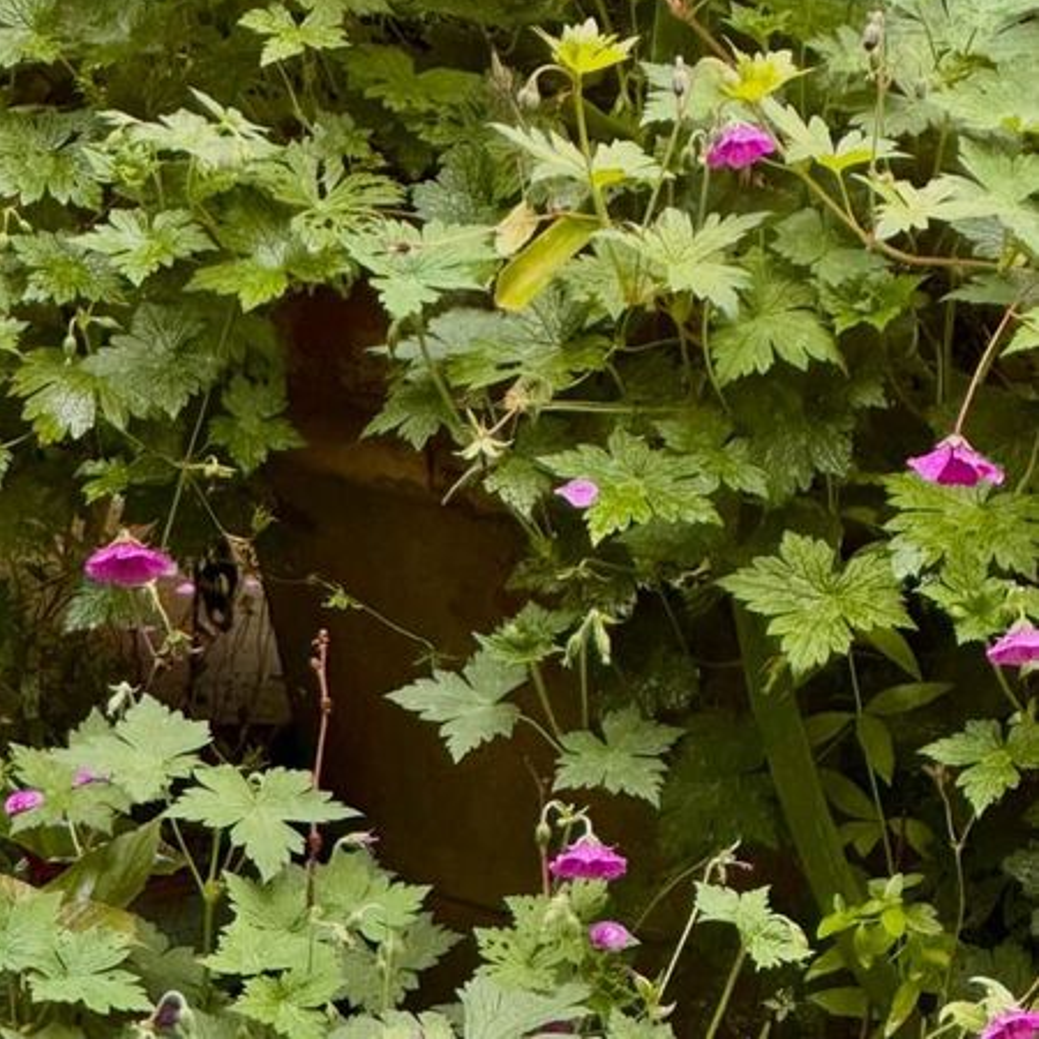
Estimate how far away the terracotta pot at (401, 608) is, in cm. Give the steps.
Opposite edges: (333, 292), (468, 928)
Actual size ≈ 31.7 cm
Size in the image = √((468 − 333)² + (928 − 292)²) = 650 px
Focal length ≈ 13820 px
Depth = focal length × actual size ÷ size in the image = 13820 × 31.7 ÷ 650 = 674.0 cm
